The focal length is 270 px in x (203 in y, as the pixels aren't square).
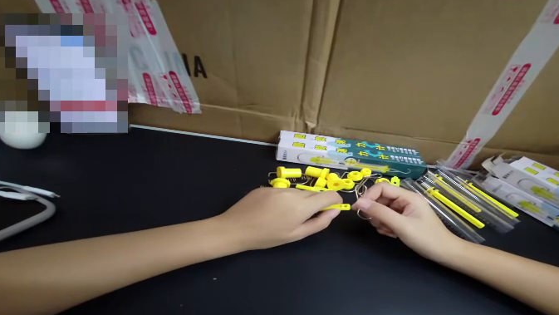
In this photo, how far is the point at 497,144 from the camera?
387 mm

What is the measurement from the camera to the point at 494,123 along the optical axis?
0.368 meters

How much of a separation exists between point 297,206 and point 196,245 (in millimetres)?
98

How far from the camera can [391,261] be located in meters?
0.235

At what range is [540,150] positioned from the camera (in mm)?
382

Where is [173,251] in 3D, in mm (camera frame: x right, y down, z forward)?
(-86, 103, 224)

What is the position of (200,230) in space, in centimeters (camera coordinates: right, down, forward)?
(-6.8, 8.5, 24.0)

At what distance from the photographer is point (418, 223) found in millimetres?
227

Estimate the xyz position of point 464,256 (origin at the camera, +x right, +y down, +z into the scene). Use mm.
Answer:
(170, 119, 210)

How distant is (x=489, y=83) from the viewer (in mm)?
338

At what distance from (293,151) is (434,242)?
0.242 meters

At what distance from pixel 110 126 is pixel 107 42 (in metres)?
0.147

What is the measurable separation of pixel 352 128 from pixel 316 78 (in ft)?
0.347

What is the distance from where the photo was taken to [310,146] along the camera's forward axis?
39.6 centimetres

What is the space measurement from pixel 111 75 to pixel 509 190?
600mm

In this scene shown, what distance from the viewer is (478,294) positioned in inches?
8.23

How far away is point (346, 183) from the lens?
355 millimetres

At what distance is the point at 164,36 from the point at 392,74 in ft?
0.897
